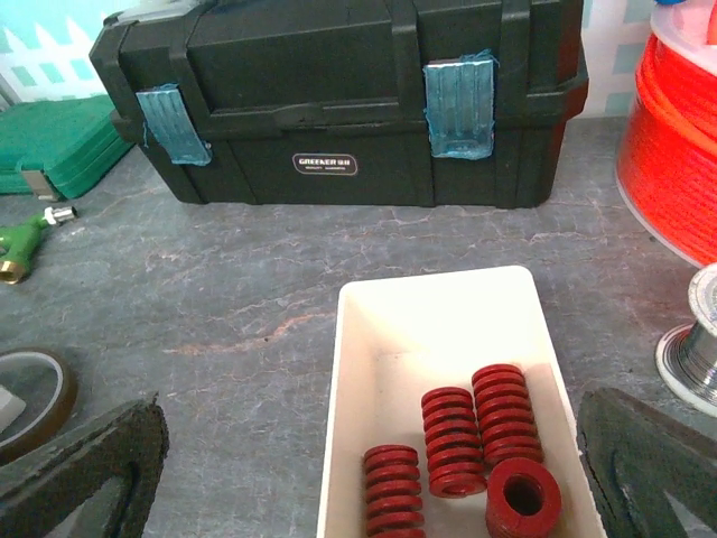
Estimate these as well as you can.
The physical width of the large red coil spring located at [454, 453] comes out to 2.8cm.
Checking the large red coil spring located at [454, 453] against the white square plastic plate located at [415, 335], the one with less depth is the large red coil spring.
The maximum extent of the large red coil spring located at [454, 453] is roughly 5.6cm.
